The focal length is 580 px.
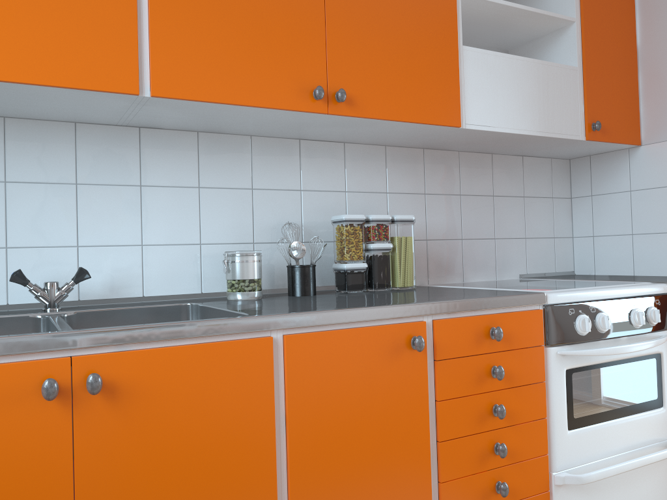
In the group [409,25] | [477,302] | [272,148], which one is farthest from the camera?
[272,148]

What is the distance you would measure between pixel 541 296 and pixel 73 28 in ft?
4.72

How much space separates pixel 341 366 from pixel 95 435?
0.55 meters

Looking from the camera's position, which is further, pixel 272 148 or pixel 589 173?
pixel 589 173

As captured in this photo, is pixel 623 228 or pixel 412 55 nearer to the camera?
pixel 412 55

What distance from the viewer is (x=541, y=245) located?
264 cm

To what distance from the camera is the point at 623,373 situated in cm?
184

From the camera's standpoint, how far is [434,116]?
191cm

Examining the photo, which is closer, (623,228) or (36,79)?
(36,79)

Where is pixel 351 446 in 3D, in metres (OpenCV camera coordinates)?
(0.08, 0.48, 1.36)

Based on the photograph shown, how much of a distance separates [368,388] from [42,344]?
2.38 feet

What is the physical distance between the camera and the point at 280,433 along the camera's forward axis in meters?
1.29

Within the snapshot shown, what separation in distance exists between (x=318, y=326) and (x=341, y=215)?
25.4 inches

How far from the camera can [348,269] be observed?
6.25 feet

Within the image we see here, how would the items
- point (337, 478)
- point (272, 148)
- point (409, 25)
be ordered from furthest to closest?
point (272, 148), point (409, 25), point (337, 478)

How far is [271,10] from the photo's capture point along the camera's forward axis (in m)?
1.64

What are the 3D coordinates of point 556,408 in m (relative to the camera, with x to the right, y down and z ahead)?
(0.70, 0.48, 1.69)

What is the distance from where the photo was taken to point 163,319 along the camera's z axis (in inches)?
65.2

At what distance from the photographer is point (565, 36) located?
232 centimetres

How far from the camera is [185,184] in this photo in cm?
187

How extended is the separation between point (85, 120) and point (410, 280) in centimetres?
117

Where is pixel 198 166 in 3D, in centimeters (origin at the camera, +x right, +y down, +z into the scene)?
(-39, -25, 190)

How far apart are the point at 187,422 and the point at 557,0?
85.7 inches
